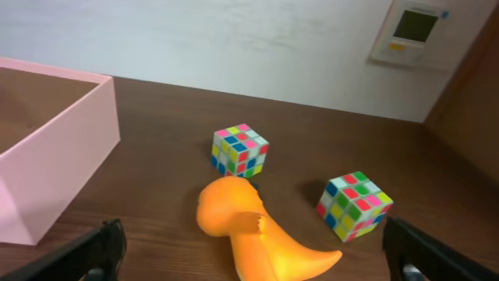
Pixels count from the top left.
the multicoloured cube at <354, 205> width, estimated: 8.3 centimeters
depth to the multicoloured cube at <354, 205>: 28.4 centimeters
